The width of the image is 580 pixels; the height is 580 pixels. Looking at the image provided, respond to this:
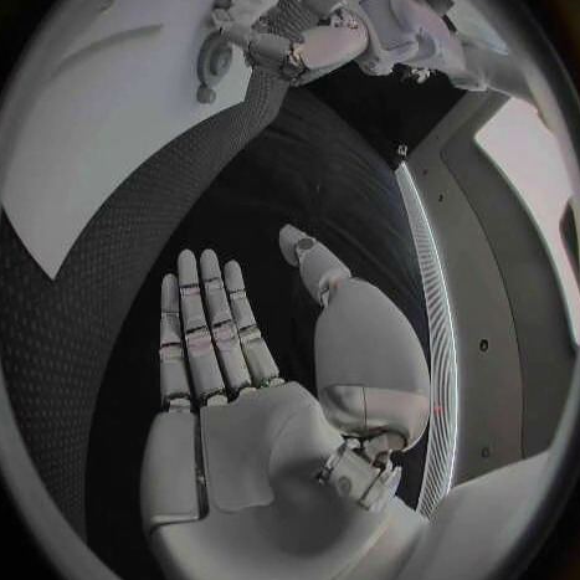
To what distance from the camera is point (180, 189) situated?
231 mm

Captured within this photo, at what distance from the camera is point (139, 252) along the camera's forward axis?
187 millimetres

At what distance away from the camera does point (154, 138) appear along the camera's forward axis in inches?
4.58

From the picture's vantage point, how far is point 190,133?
17.6cm

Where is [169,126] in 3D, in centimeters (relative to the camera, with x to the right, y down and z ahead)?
(-14.1, -15.5, 12.8)

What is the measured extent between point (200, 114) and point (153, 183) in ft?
0.349

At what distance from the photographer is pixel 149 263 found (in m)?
0.228

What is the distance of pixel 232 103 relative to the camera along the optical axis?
0.233 meters

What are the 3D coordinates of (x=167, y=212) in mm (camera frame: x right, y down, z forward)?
(-205, -103, 222)

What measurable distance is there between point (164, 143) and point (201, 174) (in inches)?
6.08

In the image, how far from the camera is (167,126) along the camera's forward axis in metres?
0.124

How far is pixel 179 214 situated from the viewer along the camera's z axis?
0.268 metres

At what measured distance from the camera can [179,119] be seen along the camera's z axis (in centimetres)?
13.7

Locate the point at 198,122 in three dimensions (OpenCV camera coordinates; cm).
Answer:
(-13.5, -20.0, 17.6)

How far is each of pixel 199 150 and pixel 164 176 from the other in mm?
89
